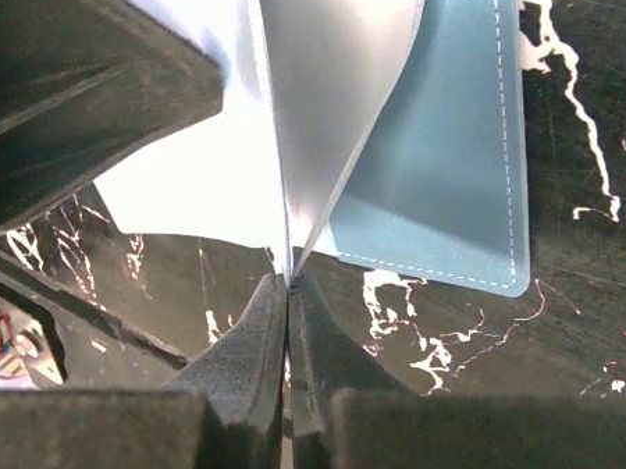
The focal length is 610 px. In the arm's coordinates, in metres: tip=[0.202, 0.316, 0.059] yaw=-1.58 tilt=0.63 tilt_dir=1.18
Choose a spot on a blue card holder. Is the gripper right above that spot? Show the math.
Blue card holder: at (423, 202)
Going straight down, the gripper lands at: (367, 201)
Offset right in the image: about 0.016 m
Offset up in the image: about 0.006 m
Image right, in the arm's axes = (cos(yaw), sin(yaw)) = (cos(-1.58), sin(-1.58)) = (-0.009, -1.000)
Image up, in the arm's axes = (-sin(yaw), cos(yaw)) = (1.000, -0.009)
Move = offset right * image right + offset up * image up = 0.016 * (-0.009, -1.000) + 0.006 * (1.000, -0.009) = (0.006, -0.016) m
Target = tip + move = (0.202, 0.316) + (0.006, -0.016) = (0.208, 0.300) m
Length of the move = sqrt(0.006^2 + (-0.016)^2) = 0.017 m
Lined up (within 0.02 m)? 0.017 < 0.02, so yes
